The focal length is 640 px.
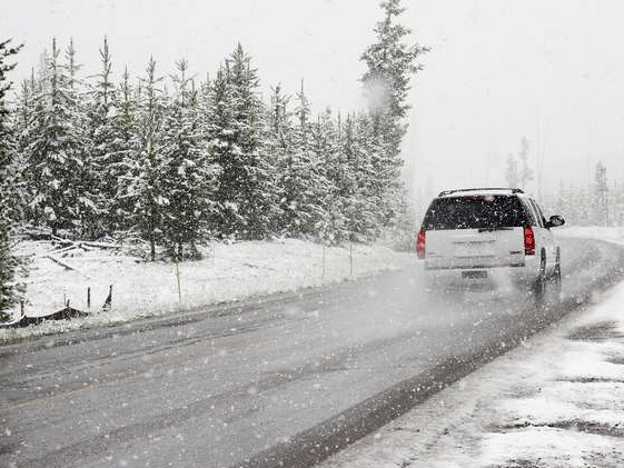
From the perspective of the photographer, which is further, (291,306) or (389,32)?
(389,32)

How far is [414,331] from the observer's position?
9.41 m

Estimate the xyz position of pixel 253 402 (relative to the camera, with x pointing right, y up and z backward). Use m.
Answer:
(-0.53, -1.51, -5.78)

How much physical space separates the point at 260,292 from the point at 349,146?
951 inches

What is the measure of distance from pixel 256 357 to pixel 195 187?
18.1m

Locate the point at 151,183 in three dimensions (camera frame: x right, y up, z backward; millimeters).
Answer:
(-6189, 1938, -25007)

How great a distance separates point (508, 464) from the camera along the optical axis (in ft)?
13.3

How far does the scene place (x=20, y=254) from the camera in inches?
1043

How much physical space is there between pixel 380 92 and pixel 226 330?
3999 centimetres

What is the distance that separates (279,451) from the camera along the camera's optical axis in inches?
179

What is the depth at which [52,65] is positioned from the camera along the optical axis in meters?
31.9

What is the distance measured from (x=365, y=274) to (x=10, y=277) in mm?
11594

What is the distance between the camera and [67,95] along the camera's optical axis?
30765 millimetres

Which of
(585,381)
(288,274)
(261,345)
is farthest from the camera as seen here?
(288,274)

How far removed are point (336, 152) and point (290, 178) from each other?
18.5 ft

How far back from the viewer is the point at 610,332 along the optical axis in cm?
900

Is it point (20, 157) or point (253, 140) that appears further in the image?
point (253, 140)

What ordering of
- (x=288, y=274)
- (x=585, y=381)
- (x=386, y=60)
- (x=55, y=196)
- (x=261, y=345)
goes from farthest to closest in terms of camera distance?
(x=386, y=60) > (x=55, y=196) > (x=288, y=274) > (x=261, y=345) > (x=585, y=381)

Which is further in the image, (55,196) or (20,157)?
(55,196)

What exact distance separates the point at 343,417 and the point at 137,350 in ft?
13.9

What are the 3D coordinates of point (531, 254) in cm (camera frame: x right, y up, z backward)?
(423, -39, -1227)

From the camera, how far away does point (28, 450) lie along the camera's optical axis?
15.2 ft

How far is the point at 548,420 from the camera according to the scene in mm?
4953
